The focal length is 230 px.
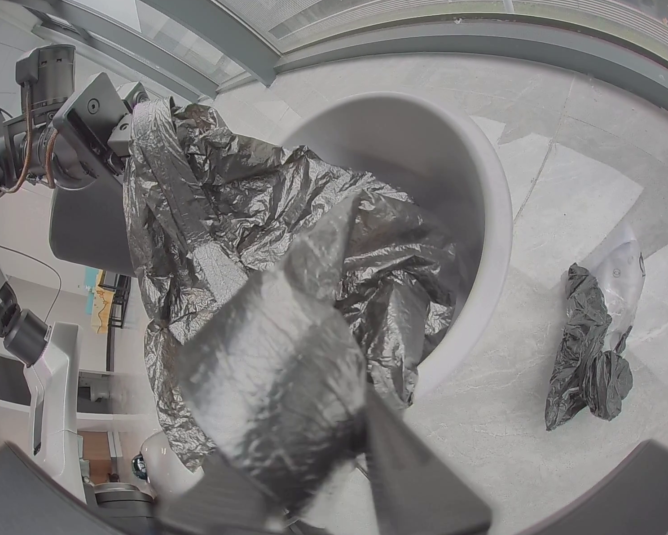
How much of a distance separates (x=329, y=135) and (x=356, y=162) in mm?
36

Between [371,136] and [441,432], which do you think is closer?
[371,136]

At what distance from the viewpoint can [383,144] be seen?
0.175 metres

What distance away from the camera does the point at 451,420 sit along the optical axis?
25.2 cm

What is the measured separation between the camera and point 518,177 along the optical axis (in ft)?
0.838

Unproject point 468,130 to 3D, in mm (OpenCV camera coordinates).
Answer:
(74, -73, 104)

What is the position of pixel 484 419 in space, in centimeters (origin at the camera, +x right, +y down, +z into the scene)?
(18.7, 18.8, 22.8)

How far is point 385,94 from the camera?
0.134 metres

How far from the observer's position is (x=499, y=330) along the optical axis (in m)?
0.244

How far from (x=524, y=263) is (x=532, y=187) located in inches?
4.10

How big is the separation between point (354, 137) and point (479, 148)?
11.1 cm

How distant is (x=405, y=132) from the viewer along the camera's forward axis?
5.96 inches

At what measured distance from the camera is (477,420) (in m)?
0.233

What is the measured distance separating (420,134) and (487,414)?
1.027ft

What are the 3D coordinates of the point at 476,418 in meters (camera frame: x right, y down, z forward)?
(0.179, 0.189, 0.235)

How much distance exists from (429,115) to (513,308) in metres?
0.243

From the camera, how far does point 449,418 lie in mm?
254

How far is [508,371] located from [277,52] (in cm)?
123.8

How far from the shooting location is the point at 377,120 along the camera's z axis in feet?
0.512
